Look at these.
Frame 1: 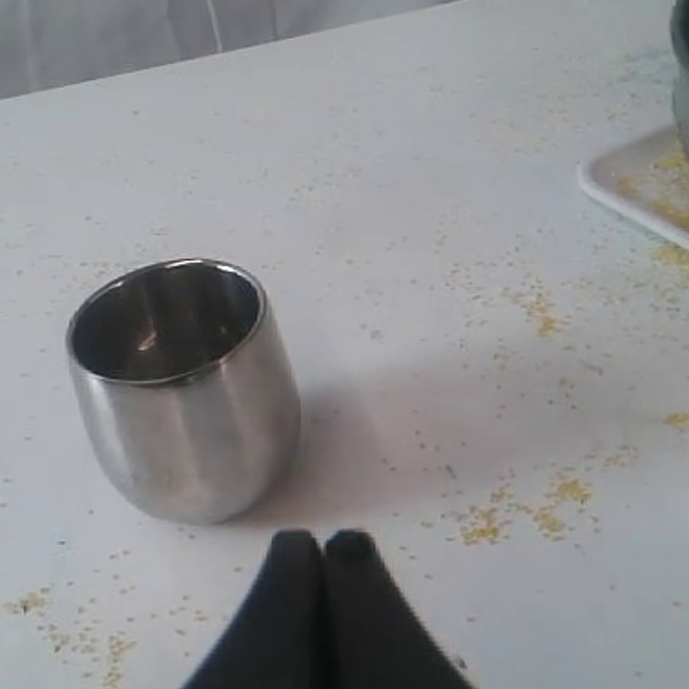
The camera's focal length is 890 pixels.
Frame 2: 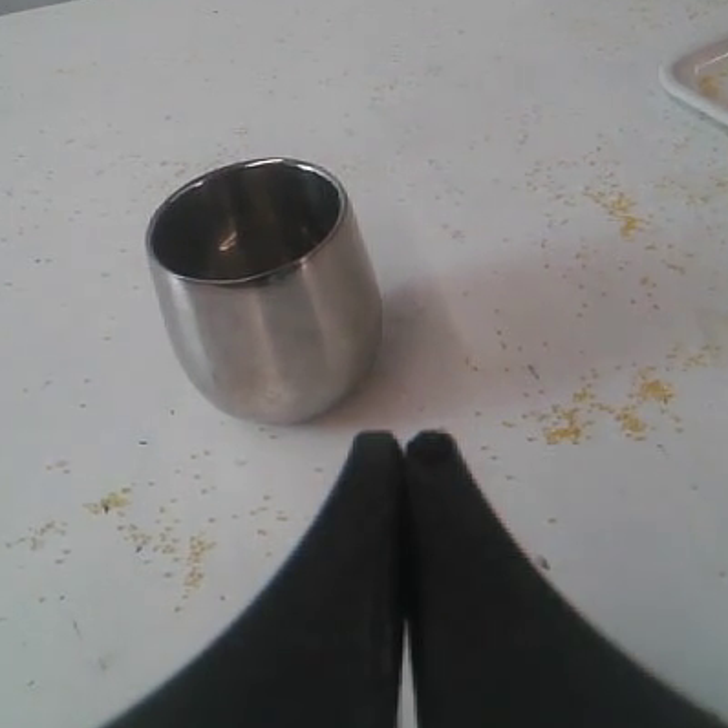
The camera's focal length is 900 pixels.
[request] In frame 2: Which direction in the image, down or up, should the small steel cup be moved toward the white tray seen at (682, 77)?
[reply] up
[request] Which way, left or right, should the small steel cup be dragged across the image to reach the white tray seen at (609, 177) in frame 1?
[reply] right
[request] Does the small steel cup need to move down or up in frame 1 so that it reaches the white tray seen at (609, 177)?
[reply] up
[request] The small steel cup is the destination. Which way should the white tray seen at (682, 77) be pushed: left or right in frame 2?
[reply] left
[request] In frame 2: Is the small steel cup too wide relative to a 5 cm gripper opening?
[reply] Yes.
